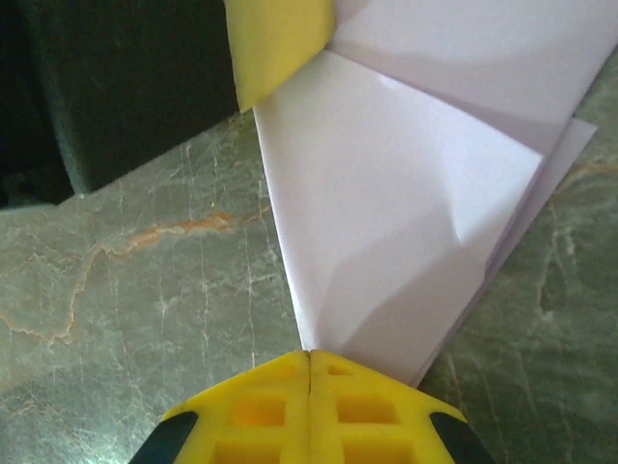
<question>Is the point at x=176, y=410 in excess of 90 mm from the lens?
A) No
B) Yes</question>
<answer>A</answer>
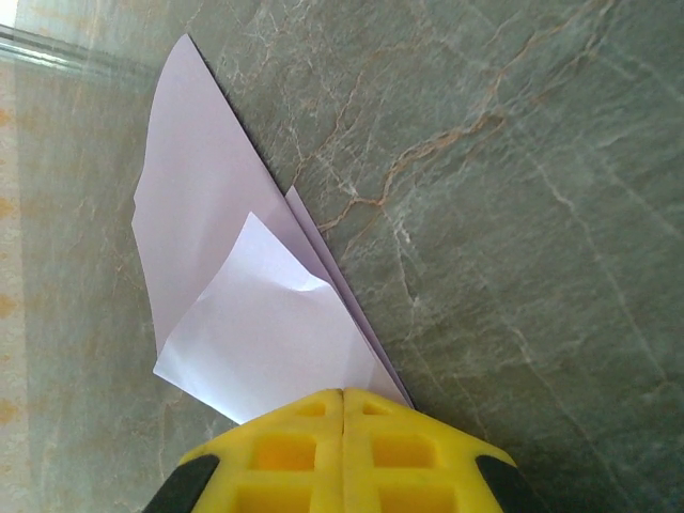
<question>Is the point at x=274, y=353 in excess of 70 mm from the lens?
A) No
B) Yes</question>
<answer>B</answer>
